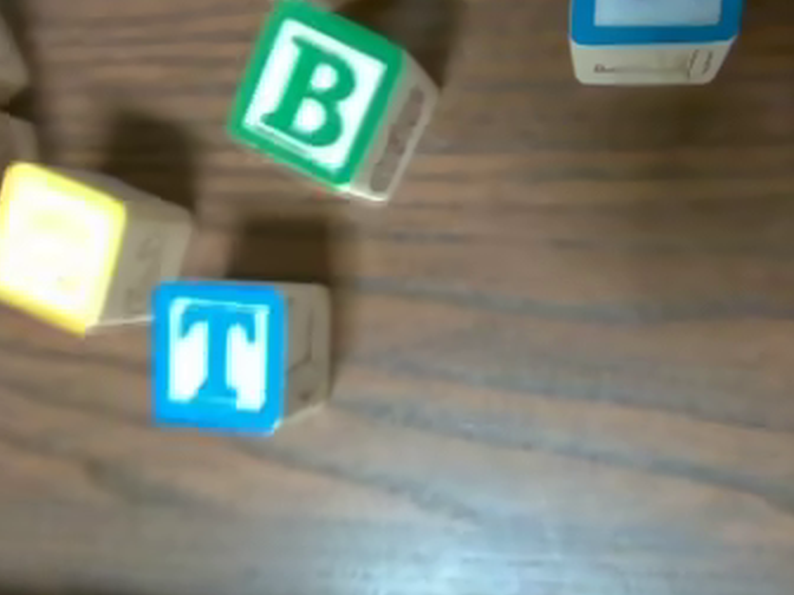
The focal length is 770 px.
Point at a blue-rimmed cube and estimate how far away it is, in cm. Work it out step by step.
Location: (655, 22)
Edges: (570, 29), (738, 29)
Span in pixels = 738 - 570 = 168 px
Physical span ≈ 3.0 cm
Depth = focal length * physical span / span in pixels = 770 * 3.0 / 168 = 13.8 cm
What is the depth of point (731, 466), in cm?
17.7
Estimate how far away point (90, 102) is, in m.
0.194
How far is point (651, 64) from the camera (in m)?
0.153
